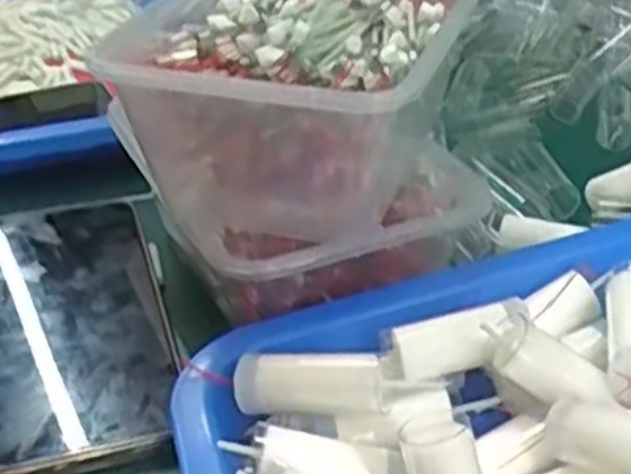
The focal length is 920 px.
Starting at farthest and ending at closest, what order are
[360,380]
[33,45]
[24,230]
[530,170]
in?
[33,45]
[530,170]
[24,230]
[360,380]

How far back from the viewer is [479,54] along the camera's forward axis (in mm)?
635

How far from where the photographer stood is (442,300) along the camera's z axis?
34.9 cm

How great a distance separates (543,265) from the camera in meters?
0.359

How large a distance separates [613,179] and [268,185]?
0.205 meters

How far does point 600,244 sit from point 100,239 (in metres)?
0.223

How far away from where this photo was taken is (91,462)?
0.326 m

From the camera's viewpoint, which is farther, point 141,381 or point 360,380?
point 141,381

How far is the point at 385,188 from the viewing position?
33.8cm

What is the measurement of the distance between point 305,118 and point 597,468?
0.160m

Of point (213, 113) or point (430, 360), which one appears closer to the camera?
point (430, 360)

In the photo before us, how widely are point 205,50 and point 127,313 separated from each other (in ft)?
0.378

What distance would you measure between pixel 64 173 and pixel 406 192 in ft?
0.722

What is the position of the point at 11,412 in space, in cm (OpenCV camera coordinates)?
(-11.1, 6.4, 34.1)

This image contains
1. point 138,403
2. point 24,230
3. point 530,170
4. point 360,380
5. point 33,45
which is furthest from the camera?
point 33,45

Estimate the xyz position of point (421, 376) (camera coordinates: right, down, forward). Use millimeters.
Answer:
(37, 48, 318)

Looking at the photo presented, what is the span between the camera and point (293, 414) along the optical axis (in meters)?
0.316

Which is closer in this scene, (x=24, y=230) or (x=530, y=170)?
(x=24, y=230)

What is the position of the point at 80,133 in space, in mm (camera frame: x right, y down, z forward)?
(-127, -56, 503)

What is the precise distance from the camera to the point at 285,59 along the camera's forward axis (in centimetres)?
33.4

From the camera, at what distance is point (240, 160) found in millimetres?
360

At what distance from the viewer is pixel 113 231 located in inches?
17.37
